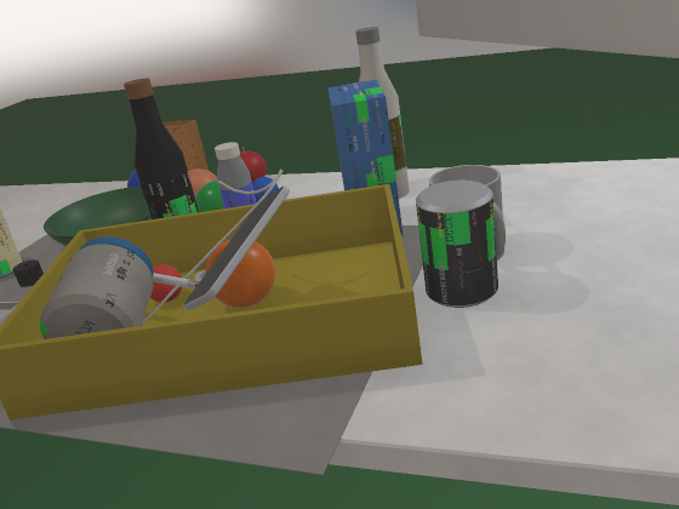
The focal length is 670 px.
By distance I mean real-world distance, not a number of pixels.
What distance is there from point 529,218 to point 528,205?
0.041 metres

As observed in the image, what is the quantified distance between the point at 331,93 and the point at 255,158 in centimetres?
29.2

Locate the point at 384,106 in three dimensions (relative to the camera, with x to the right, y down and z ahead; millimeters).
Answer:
(52, -169, 760)

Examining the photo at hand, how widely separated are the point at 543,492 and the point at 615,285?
73.0 cm

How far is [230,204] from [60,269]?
227 mm

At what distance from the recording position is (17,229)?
108.4 cm

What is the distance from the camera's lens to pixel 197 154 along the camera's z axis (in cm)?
220.5

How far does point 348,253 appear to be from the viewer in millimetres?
805

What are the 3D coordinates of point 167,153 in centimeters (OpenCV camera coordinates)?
(-20.4, -12.0, 79.5)

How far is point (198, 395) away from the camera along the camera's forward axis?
60.1cm

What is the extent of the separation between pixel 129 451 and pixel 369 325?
3.811 ft

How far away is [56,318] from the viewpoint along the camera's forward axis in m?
0.592

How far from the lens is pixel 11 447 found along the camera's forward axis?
1619 mm

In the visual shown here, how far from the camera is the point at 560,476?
47.2cm

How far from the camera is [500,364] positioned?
576 mm

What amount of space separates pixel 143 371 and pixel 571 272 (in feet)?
1.427

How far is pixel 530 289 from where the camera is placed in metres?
0.677

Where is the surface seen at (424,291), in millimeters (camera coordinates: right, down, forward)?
(90, 39, 706)
